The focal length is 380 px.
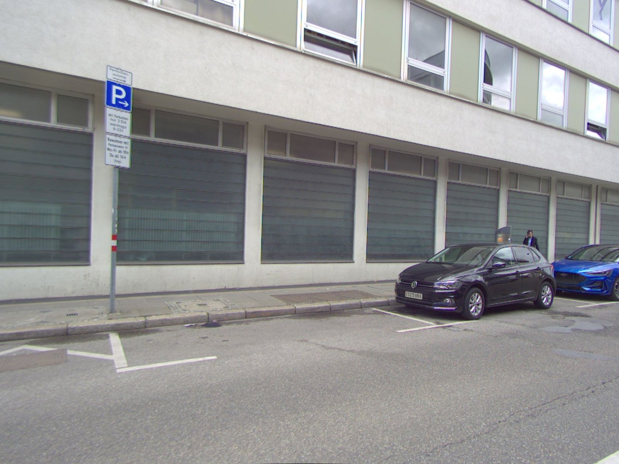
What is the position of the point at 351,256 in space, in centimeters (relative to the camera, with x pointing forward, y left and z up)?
(1120, -123, -68)

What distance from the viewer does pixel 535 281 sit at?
8.71 meters

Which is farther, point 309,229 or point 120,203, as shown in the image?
point 309,229

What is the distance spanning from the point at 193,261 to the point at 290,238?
2.69 metres

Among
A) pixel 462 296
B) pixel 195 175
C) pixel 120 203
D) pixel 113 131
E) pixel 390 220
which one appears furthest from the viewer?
pixel 390 220

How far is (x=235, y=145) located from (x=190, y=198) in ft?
5.87

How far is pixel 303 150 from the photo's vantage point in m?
12.9

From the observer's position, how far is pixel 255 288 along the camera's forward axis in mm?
9058

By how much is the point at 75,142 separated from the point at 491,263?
8.73 meters

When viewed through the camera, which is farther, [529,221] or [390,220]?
[529,221]

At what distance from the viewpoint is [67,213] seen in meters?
7.74

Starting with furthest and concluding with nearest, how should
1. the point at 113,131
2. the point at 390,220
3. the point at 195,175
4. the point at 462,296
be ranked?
1. the point at 390,220
2. the point at 195,175
3. the point at 462,296
4. the point at 113,131

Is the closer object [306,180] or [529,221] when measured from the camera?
[306,180]

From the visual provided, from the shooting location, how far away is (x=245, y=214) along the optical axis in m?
9.57

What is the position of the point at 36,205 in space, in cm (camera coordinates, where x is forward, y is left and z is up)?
(748, 541, 50)

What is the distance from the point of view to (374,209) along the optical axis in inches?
459

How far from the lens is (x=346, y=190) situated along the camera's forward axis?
11.1 meters

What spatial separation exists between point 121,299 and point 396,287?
5353 mm

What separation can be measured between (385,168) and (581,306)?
19.9 feet

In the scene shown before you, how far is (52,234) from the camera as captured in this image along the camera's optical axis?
7615 mm

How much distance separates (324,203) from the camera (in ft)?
35.3

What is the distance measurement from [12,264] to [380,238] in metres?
9.27

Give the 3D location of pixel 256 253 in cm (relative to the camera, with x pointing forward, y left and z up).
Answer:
(969, 136, -51)
